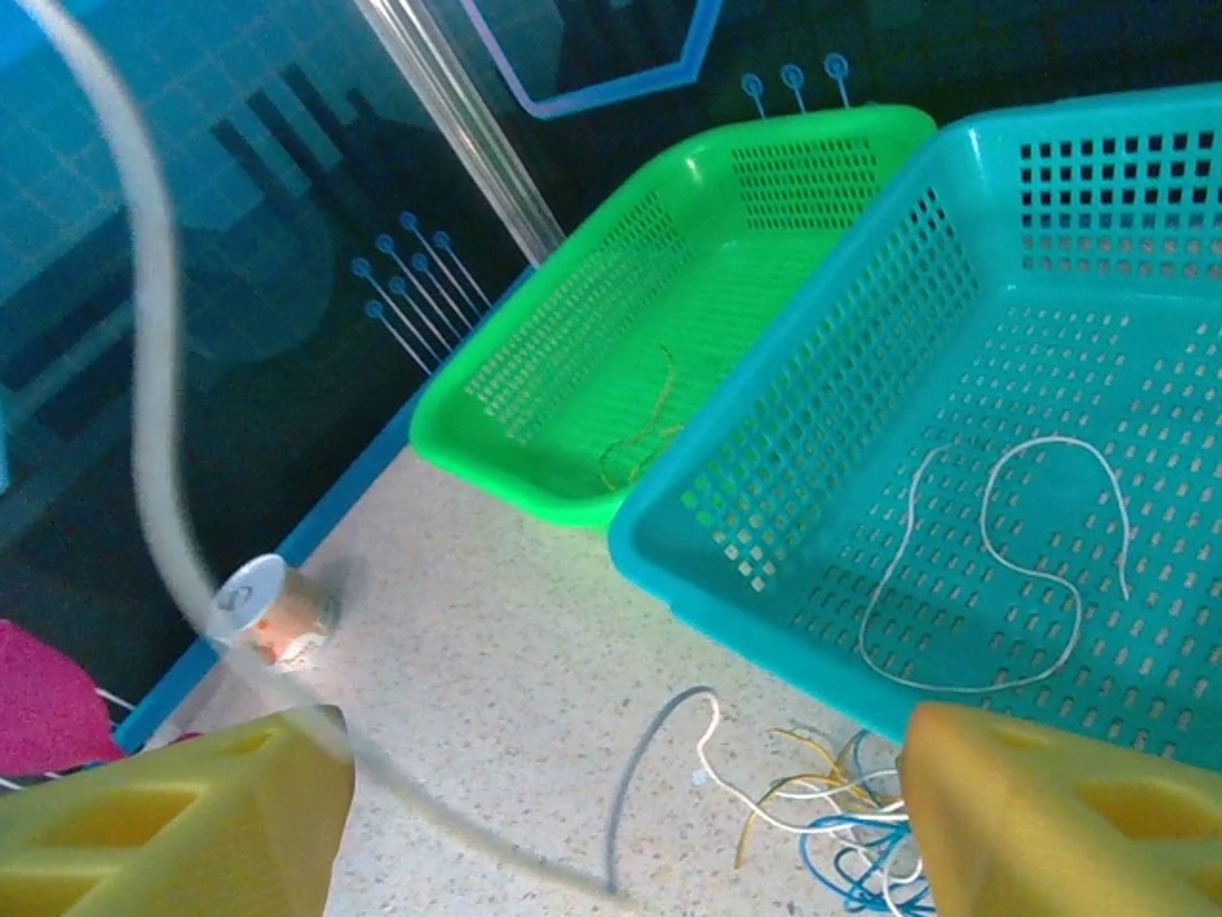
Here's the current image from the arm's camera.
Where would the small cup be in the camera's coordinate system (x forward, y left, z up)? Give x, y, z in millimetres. [542, 250, -102]
